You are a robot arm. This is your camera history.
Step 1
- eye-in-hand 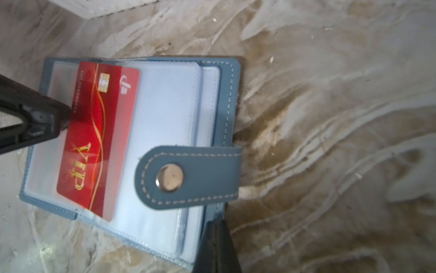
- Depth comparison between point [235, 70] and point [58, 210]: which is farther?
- point [58, 210]
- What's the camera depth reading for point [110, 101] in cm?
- 11.4 cm
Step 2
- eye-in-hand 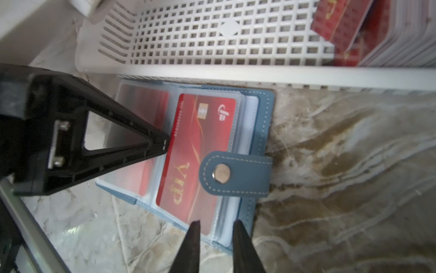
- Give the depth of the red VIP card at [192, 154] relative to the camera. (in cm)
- 14.2 cm
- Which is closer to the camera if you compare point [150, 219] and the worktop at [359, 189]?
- the worktop at [359, 189]
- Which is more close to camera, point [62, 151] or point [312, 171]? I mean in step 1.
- point [312, 171]
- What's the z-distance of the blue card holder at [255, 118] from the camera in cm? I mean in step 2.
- 12.7 cm
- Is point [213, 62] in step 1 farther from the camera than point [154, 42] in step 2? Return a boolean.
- false
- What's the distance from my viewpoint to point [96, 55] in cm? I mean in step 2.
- 17.9 cm
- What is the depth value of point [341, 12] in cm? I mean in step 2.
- 8.8 cm
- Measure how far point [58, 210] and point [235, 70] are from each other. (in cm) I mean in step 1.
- 14.7 cm
